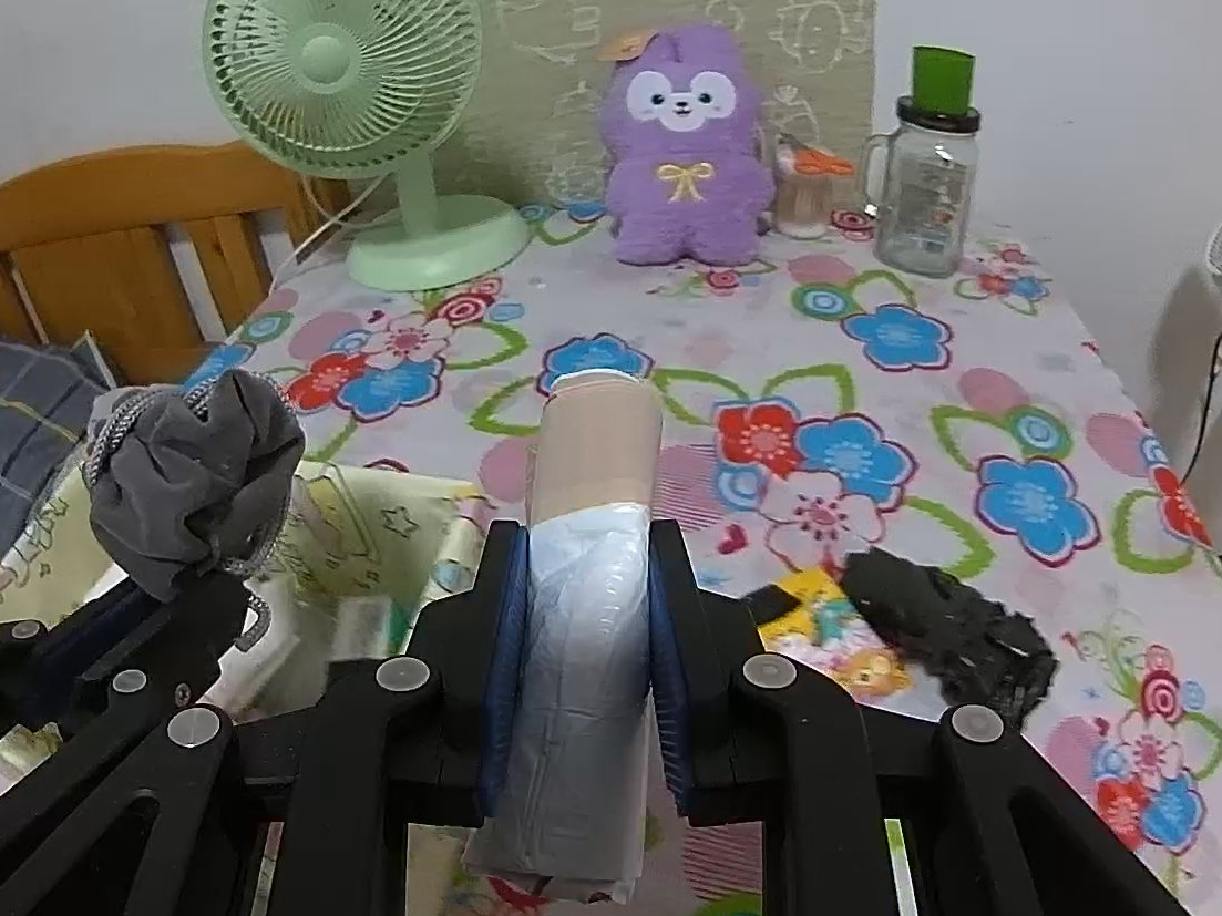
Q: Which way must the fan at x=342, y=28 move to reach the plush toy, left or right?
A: right
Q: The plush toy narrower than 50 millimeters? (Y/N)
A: N
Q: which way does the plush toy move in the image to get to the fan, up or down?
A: up
